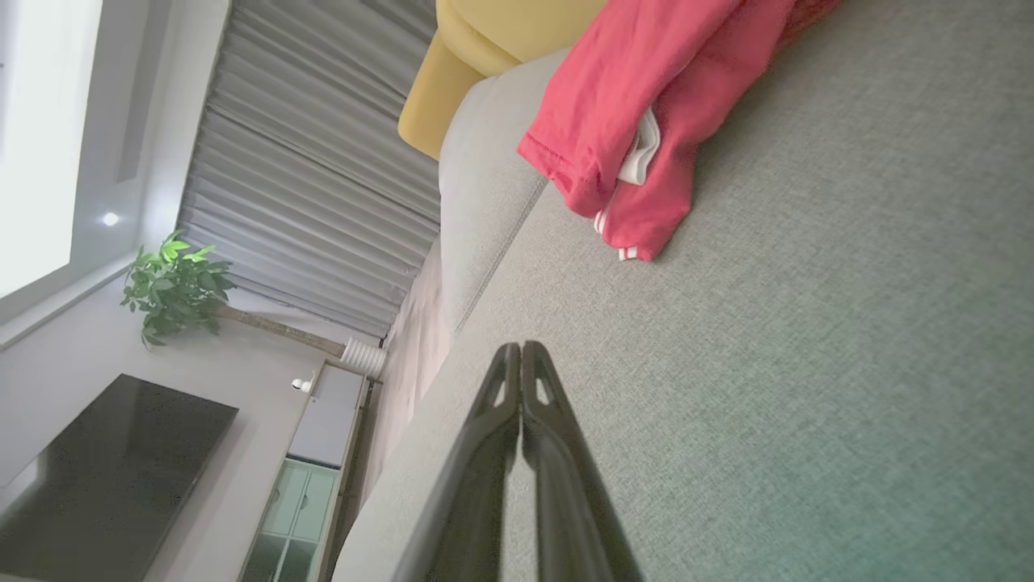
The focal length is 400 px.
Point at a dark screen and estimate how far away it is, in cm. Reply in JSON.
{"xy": [105, 477], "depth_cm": 192.1}
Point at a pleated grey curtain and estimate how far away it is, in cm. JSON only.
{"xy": [306, 186], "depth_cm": 346.2}
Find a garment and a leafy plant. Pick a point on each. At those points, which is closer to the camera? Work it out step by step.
Garment: pixel (637, 120), depth ≈ 18.6 cm
Leafy plant: pixel (174, 284), depth ≈ 279.4 cm
Comparison: 18.6 < 279.4
Closer: garment
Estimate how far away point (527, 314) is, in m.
0.302
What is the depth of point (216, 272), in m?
2.942
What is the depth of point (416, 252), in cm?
393.1
